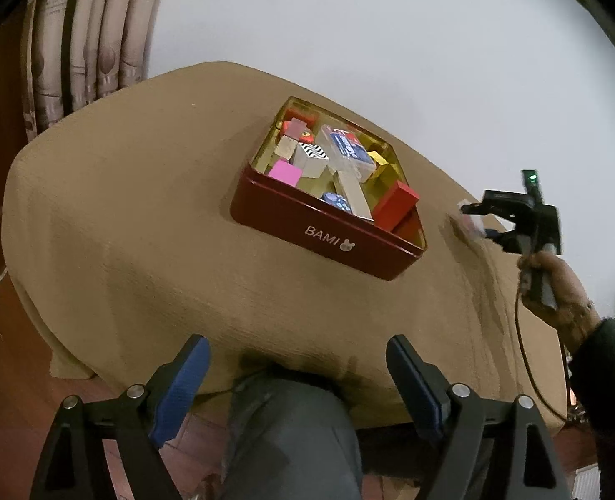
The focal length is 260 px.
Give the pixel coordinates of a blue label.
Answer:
[348, 150]

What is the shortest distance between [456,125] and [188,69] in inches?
26.08

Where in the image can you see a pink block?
(286, 173)

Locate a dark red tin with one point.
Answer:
(325, 231)

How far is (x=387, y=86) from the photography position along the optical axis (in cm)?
52.5

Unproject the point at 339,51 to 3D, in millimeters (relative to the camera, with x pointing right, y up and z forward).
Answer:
(84, 501, 501)

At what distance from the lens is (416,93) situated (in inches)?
19.94

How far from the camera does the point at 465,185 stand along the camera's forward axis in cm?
61.2

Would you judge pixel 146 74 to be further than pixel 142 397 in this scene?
Yes

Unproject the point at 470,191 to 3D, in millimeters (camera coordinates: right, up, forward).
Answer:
(466, 174, 614)

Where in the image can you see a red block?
(396, 200)

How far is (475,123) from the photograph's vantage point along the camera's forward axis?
484mm

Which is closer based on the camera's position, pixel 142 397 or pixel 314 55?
pixel 142 397

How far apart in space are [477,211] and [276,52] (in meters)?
0.629

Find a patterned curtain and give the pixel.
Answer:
(88, 48)

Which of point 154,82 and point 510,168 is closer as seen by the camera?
point 154,82

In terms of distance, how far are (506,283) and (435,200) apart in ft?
0.801

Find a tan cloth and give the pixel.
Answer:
(134,236)

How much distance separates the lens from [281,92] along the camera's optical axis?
1.692 ft

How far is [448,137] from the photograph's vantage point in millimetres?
546

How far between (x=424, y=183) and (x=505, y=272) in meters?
0.281

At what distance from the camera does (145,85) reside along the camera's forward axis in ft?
1.115

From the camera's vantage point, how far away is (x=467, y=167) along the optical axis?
0.576 m
